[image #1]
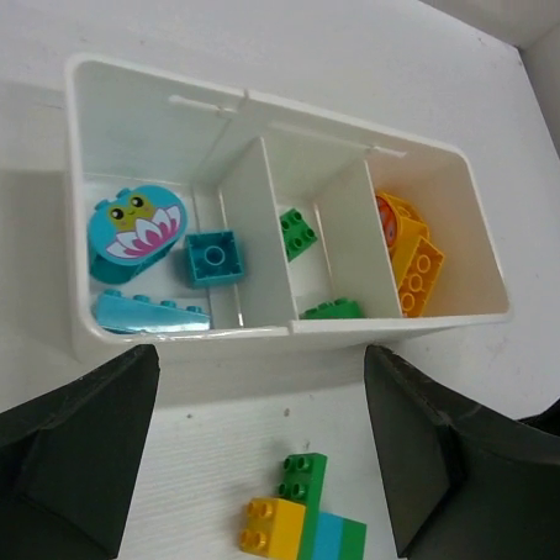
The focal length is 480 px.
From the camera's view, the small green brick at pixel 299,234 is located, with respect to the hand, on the right.
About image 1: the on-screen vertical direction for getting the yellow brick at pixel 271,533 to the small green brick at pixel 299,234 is up
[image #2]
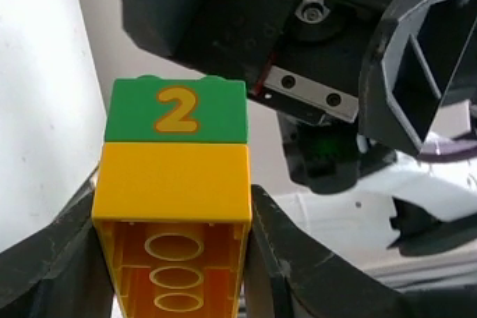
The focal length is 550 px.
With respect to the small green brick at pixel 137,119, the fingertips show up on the right side of the frame.
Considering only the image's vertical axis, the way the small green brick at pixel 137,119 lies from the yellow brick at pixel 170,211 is up.
